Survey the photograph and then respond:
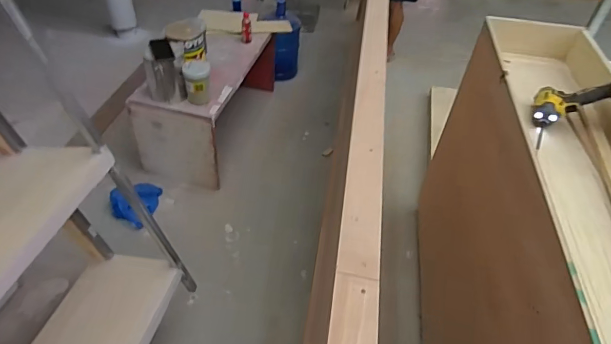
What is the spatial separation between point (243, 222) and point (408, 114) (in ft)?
3.21

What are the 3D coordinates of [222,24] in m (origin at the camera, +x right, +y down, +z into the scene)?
(-0.413, -0.735, 1.974)

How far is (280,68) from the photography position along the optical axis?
7.997 feet

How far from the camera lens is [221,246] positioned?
1675 millimetres

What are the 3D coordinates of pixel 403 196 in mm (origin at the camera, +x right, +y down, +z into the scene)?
(441, 111, 1841)

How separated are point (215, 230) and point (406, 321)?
86.0cm

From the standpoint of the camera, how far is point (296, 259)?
5.473ft

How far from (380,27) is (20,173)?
42.80 inches

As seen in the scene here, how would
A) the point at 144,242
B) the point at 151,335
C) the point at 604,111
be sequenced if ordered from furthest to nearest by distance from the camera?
the point at 144,242, the point at 151,335, the point at 604,111

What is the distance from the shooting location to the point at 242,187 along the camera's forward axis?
187.2cm

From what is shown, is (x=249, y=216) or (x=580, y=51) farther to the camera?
(x=249, y=216)

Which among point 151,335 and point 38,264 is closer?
point 151,335

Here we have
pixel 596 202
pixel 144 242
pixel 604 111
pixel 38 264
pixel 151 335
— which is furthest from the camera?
pixel 144 242

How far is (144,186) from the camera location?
68.76 inches

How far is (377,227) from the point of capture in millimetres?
767

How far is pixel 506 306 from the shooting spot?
80.5 centimetres

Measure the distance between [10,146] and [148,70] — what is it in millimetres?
617

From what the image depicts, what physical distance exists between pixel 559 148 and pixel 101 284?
136.6 centimetres

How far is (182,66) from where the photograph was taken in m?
1.55

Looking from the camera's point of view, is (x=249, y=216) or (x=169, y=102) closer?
(x=169, y=102)

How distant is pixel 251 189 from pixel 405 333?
89.0 cm

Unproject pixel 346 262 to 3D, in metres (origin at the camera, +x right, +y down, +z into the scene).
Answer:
(0.071, 0.158, 0.715)

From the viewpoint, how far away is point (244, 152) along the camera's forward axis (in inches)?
81.38
